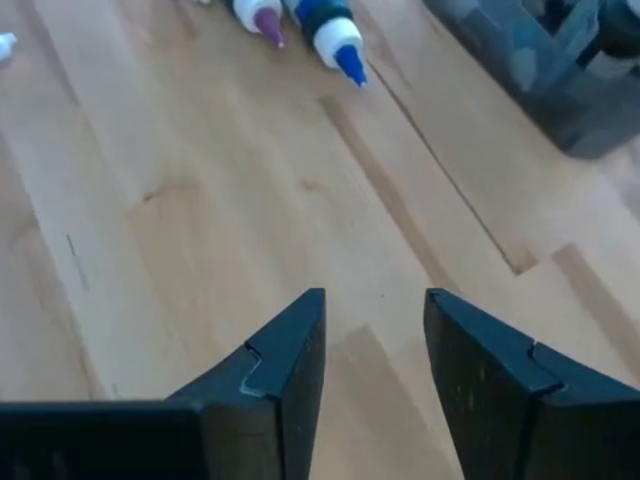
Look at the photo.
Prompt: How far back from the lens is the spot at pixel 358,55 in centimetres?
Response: 26.6 centimetres

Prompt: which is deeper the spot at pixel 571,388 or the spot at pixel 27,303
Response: The spot at pixel 27,303

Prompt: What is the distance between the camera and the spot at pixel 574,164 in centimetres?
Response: 26.6 centimetres

